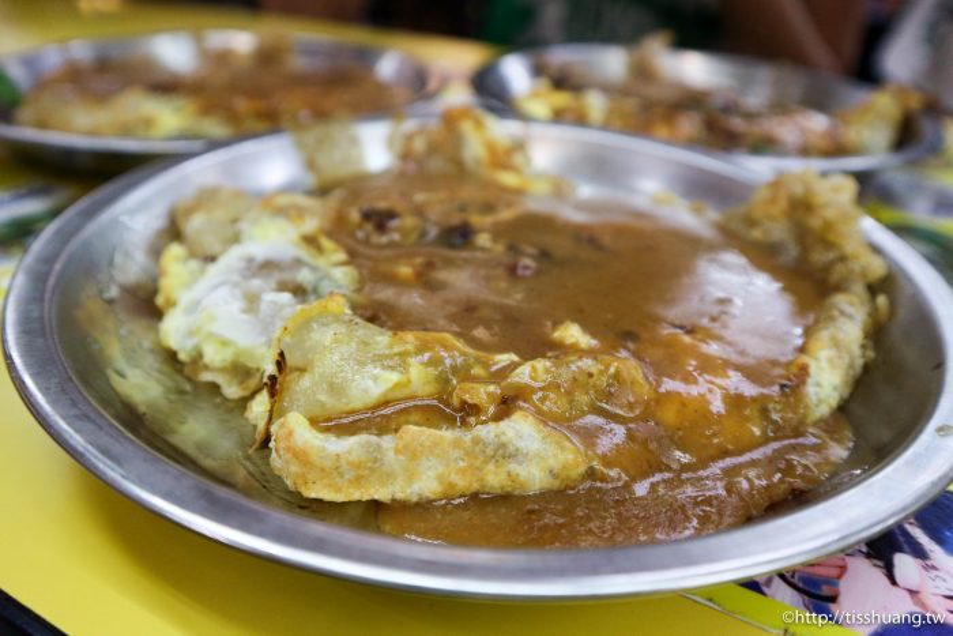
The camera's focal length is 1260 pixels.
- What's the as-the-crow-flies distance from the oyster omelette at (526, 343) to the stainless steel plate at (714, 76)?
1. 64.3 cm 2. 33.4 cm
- 2.
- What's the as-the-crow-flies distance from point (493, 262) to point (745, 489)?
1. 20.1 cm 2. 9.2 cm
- 2.
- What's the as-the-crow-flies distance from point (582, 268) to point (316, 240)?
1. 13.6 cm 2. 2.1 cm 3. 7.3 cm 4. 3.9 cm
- 3.
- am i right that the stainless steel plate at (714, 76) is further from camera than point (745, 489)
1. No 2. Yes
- 2.
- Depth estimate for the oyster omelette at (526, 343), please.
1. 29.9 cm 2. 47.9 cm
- 1.
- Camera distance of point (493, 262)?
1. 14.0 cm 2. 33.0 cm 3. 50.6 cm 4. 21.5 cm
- 2.
